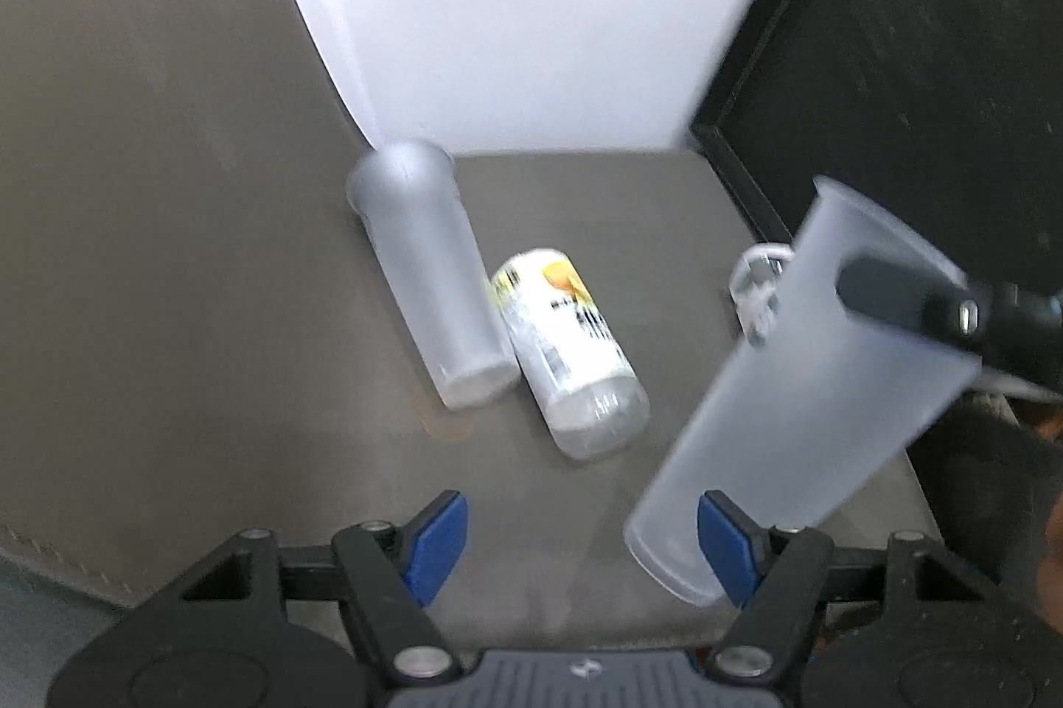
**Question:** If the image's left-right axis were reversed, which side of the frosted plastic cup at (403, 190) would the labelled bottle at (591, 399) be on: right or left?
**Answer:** left

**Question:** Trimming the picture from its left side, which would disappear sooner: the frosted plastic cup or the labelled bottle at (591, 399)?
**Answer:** the frosted plastic cup

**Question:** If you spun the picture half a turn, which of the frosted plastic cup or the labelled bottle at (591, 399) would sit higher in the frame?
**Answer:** the labelled bottle

